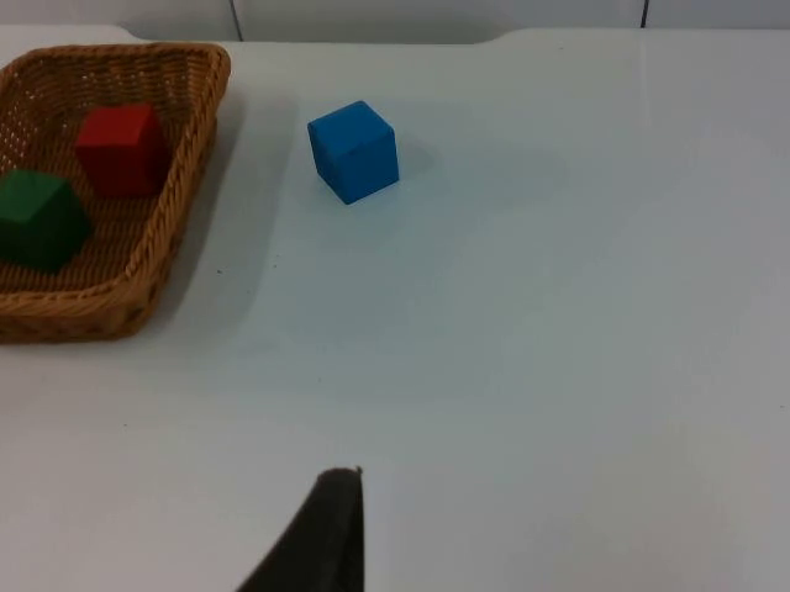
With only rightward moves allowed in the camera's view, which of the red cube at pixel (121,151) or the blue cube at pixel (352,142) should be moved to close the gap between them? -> the red cube
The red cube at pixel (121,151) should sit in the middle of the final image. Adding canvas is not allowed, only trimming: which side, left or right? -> right
